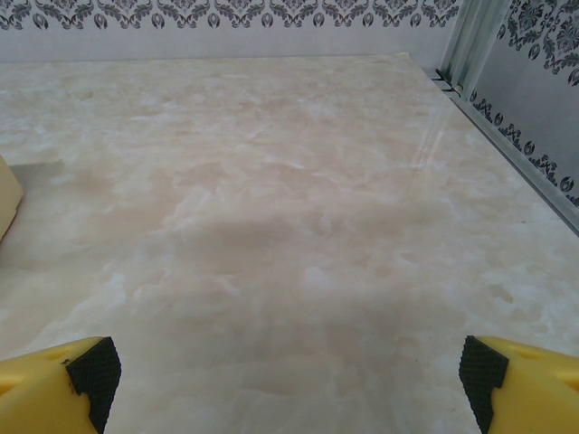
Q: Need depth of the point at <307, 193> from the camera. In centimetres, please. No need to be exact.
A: around 26 centimeters
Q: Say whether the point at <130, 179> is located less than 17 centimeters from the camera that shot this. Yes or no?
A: no
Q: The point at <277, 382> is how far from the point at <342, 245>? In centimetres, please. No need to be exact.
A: around 9 centimeters
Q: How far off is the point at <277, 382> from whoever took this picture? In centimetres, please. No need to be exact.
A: around 17 centimeters
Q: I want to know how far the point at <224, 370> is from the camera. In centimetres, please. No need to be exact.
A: around 17 centimeters
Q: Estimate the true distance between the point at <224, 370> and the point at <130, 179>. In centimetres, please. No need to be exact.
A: around 16 centimeters
